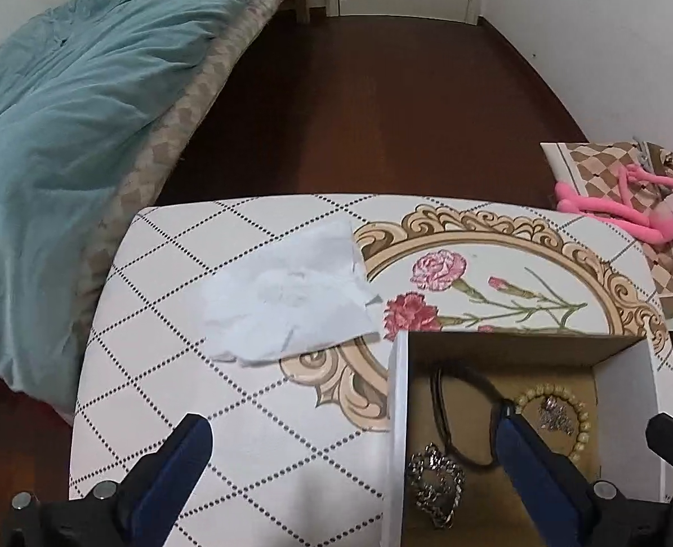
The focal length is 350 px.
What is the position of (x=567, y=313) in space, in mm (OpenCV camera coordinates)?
(195, 28, 244)

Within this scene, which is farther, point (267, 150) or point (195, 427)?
point (267, 150)

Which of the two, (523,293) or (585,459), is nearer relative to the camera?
(585,459)

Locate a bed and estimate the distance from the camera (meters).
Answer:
(215, 69), 0.540 meters

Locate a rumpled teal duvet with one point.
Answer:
[40,147]

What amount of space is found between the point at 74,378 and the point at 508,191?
105.0cm

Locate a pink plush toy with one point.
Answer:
(649, 204)

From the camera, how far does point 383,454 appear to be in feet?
0.667

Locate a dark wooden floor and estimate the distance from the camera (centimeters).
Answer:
(378, 102), 113.2 centimeters

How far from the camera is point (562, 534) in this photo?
0.051 metres

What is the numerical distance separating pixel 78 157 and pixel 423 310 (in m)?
0.358

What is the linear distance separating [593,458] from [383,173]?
87.0 centimetres

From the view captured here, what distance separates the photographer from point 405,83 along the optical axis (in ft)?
3.969

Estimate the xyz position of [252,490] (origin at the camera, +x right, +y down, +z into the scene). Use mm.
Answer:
(-59, 143, 194)

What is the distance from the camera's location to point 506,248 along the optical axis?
27.8 centimetres

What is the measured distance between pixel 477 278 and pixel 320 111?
3.406ft

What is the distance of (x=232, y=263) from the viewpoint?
27.9 cm

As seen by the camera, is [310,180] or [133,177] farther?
[310,180]

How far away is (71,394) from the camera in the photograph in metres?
0.235

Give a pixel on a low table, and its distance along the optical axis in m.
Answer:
(215, 384), 0.234 m

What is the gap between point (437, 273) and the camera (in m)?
0.269

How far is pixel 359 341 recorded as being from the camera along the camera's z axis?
0.245 meters
